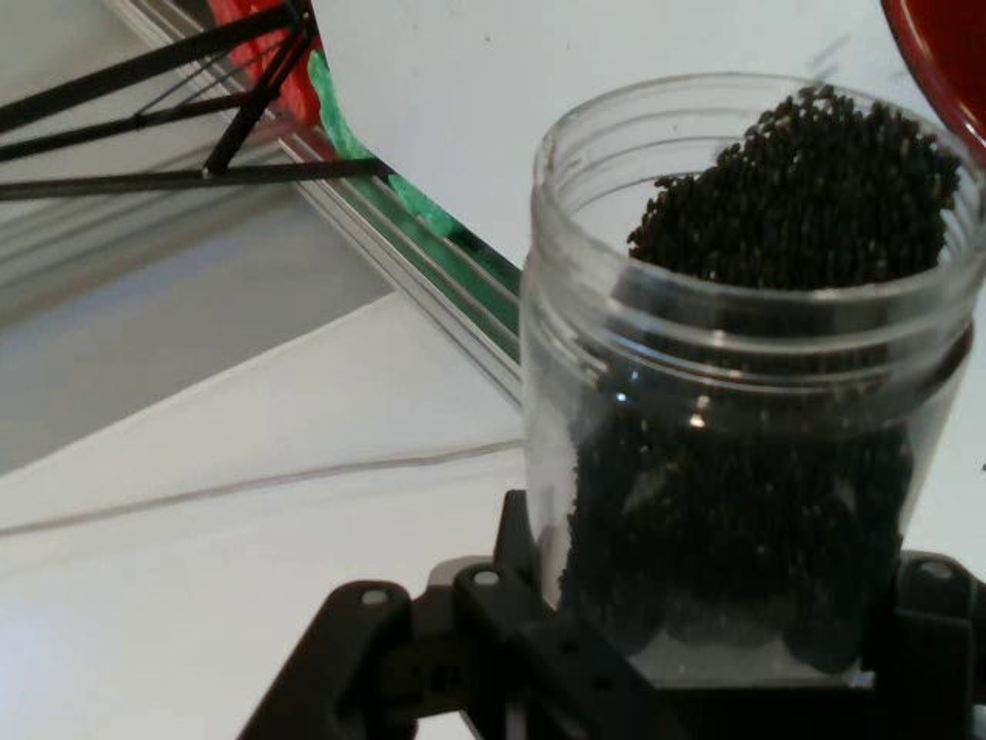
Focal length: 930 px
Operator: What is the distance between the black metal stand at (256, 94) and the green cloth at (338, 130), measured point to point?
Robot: 151 millimetres
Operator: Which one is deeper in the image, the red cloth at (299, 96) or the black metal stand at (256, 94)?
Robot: the red cloth
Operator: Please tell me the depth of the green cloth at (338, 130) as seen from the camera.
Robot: 993 millimetres
